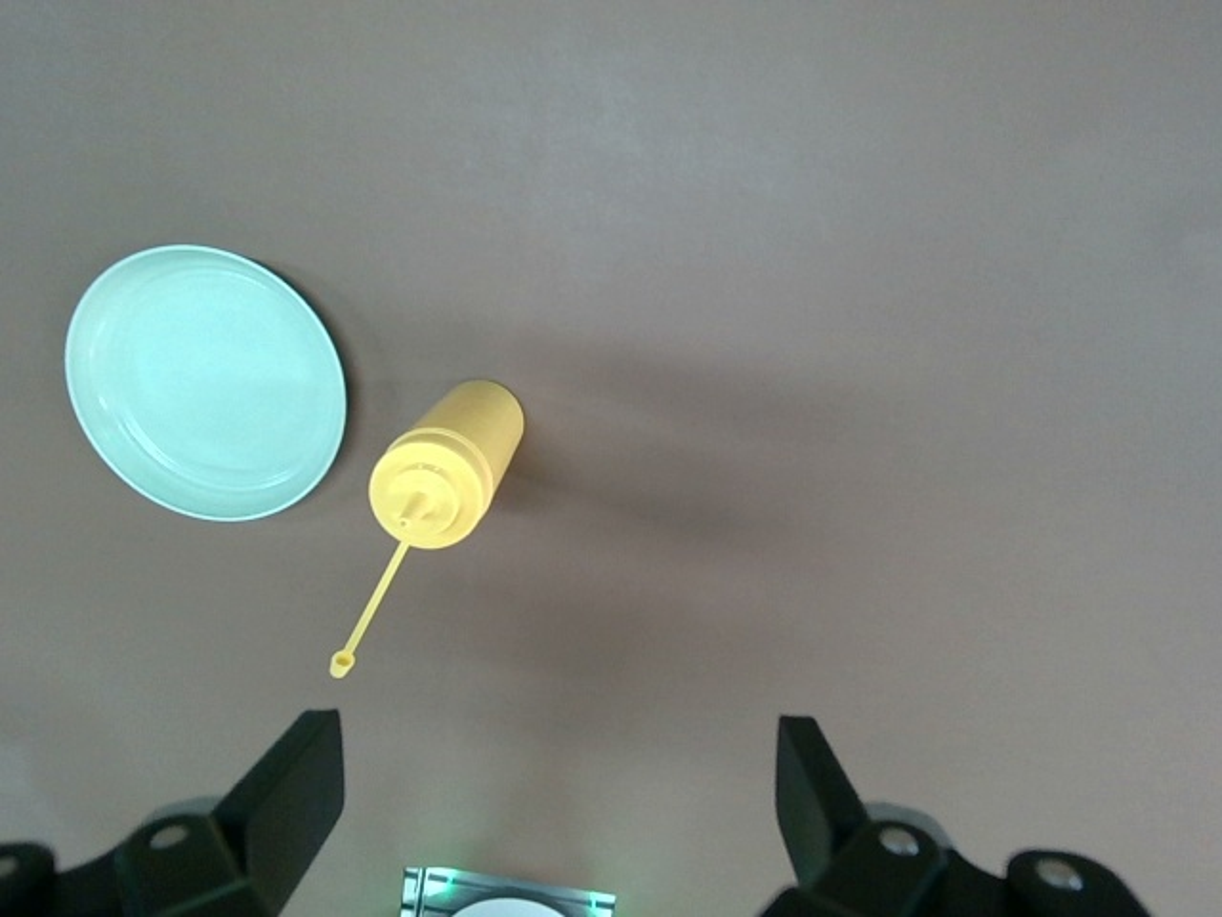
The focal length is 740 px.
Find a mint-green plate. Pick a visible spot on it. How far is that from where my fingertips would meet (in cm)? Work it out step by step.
Where the fingertips would meet: at (566, 730), depth ≈ 16.4 cm
Mint-green plate: at (205, 377), depth ≈ 54.1 cm
Forward = object depth - fingertip depth = 54.1 - 16.4 = 37.7 cm
Right of the fingertips ≈ -29.1 cm
Down from the fingertips ≈ -12.2 cm
Distance = √(forward² + right² + down²) = √(37.7² + (-29.1)² + (-12.2)²) = 49.2 cm
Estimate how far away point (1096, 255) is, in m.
0.510
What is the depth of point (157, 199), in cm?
50.9
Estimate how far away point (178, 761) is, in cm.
65.0
